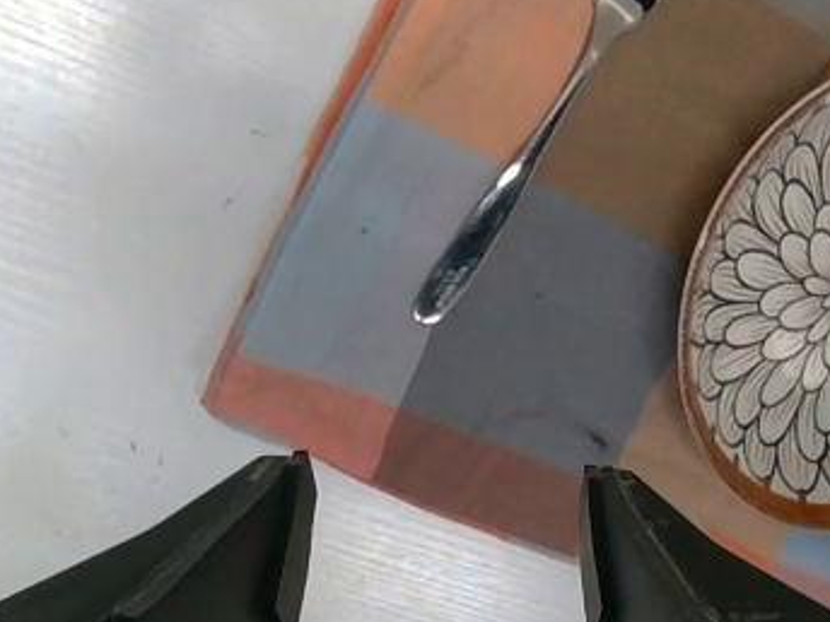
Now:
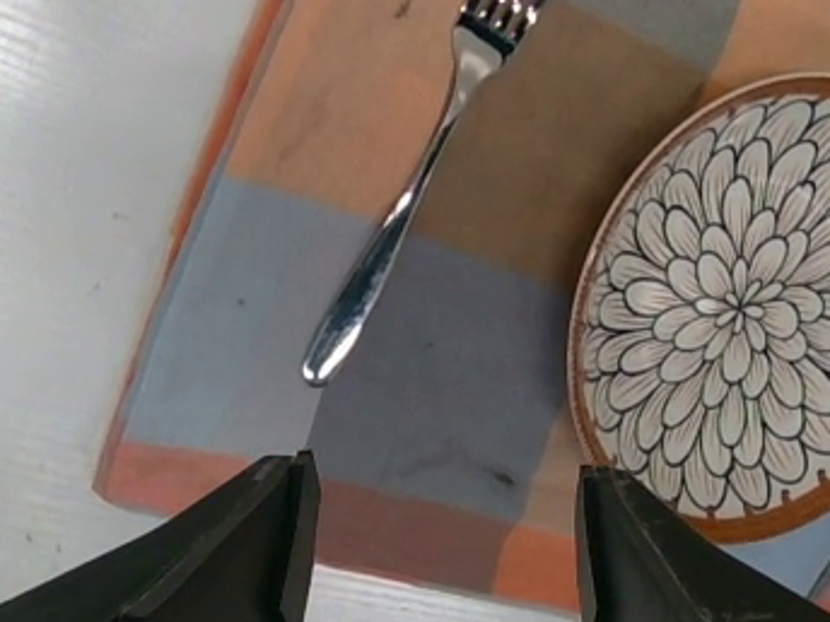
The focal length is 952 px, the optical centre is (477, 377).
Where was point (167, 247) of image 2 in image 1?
[300, 168]
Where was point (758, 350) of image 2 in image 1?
out of view
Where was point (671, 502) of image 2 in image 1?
[763, 481]
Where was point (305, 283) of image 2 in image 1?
[427, 218]
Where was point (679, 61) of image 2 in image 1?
[812, 33]
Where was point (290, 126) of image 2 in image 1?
[432, 58]
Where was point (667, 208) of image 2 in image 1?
[786, 181]
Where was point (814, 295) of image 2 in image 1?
out of view
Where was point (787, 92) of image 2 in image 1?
out of view
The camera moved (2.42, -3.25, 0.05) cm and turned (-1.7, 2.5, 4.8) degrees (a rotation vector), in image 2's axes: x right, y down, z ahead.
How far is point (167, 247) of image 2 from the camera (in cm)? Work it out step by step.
In image 1: (300, 168)
Lens distortion: small
With the camera's turn undone = (300, 168) rotated by (1.7, -2.5, -4.8) degrees = (237, 154)
Disparity in y = 154 - 247 = -93 px
Pixels from centre = 154 - 377 = -223 px
Depth = (focal length × move down - pixels from centre × move ahead) / disparity = (952 × (-3.25) - (-223) × 0.05) / (-93) = (-3094 - (-11.15)) / (-93) = -3082.85 / (-93) = 33.1 cm
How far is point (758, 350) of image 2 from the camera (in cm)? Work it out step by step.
In image 1: out of view, so can't triangulate
Estimated depth ≈ 43.7 cm
